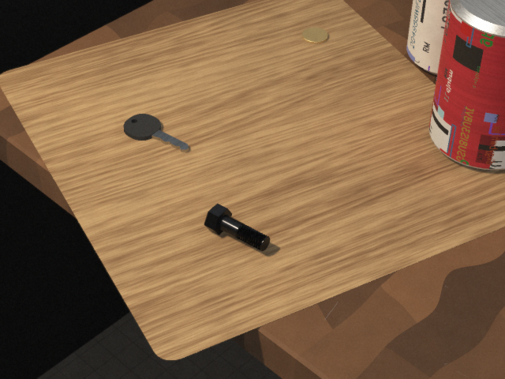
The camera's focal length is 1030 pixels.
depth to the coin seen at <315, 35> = 781 mm
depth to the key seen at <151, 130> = 695 mm
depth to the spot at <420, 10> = 721 mm
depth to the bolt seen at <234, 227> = 615 mm
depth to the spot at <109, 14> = 1264 mm
